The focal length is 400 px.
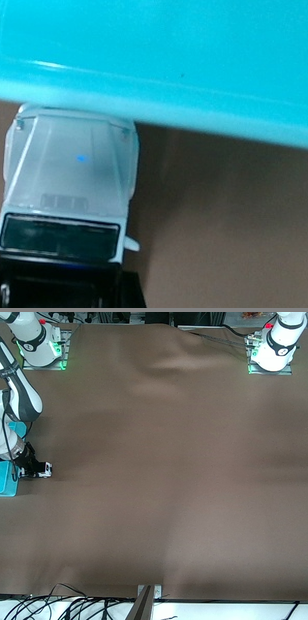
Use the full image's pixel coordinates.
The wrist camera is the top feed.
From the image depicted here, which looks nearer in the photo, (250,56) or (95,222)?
(95,222)

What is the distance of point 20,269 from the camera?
0.130m

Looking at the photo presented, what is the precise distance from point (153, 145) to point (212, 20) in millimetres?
60

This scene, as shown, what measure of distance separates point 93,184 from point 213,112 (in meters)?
0.051

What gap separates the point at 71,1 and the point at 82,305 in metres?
0.125

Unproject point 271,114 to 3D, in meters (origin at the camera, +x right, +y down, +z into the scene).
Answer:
(0.045, -0.016, 0.166)

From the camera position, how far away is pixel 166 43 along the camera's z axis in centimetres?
17.8

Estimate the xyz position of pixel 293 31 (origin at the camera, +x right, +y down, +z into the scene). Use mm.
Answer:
(59, -53, 183)

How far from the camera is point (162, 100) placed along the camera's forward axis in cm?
14.9

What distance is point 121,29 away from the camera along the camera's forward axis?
0.175 m

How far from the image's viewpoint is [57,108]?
0.488 feet

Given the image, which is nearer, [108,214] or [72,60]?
[108,214]

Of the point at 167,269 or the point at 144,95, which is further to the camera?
the point at 167,269

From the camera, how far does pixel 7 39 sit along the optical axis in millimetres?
170

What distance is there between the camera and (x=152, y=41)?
0.177 m

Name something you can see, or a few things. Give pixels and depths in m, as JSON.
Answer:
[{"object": "white jeep toy", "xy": [68, 199], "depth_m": 0.141}, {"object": "turquoise bin", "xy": [187, 12], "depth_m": 0.177}]

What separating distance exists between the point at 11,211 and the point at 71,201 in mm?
22

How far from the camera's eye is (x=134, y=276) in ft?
0.498
